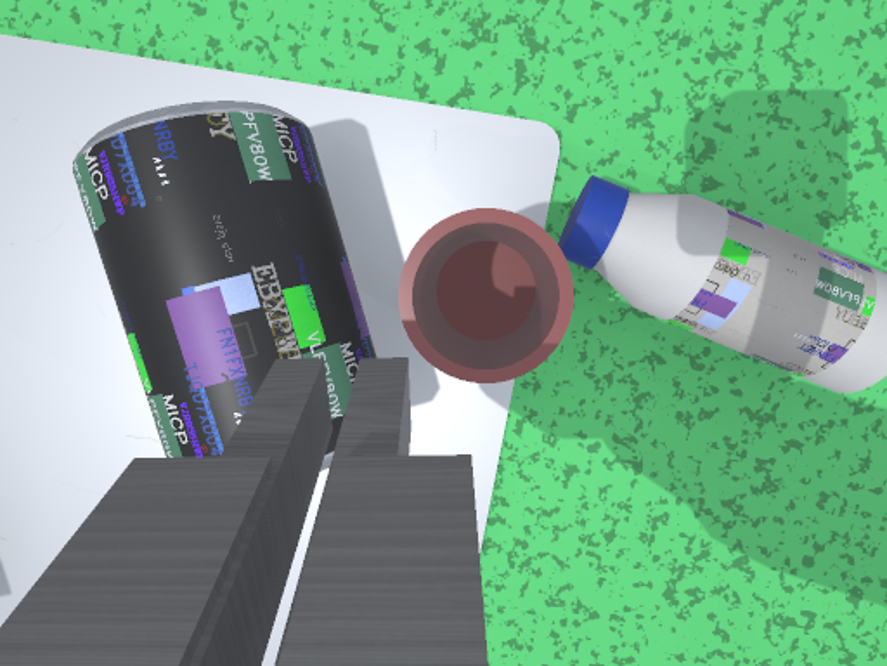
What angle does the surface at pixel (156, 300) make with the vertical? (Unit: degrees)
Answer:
around 77 deg
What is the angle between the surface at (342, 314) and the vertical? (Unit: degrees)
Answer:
around 20 deg
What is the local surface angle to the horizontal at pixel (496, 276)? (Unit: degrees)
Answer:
around 0 deg
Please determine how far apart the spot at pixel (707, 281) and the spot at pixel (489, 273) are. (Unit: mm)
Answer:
around 76 millimetres
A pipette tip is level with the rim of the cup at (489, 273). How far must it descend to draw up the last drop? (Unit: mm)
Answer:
around 65 millimetres
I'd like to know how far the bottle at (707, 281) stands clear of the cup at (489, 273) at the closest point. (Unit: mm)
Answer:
around 5 millimetres
